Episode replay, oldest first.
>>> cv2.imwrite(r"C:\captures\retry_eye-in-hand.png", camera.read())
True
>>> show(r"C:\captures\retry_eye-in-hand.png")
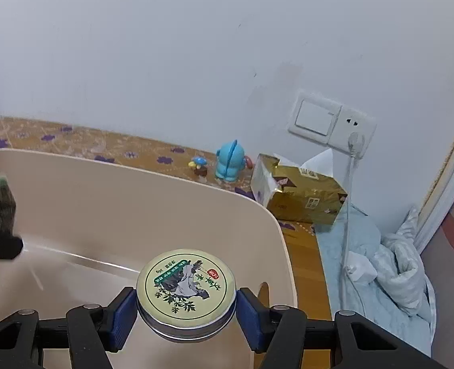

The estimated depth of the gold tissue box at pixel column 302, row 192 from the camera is 43.8 cm.
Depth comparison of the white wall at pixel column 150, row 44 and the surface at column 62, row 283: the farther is the white wall at pixel column 150, row 44.
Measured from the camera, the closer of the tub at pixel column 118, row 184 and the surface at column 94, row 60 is the tub at pixel column 118, row 184.
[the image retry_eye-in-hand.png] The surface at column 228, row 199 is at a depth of 25.9 cm.
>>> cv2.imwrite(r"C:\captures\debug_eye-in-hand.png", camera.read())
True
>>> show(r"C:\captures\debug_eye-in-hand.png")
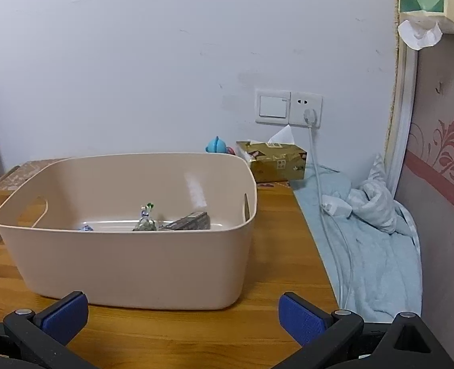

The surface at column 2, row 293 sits 29.9 cm from the camera.
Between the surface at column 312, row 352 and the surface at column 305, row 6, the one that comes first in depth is the surface at column 312, row 352.
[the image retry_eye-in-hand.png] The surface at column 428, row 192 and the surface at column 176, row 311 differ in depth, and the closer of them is the surface at column 176, row 311.
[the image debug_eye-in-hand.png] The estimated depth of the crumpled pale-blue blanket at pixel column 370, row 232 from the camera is 59.0 cm.
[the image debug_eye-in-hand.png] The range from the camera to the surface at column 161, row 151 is 78.9 cm.
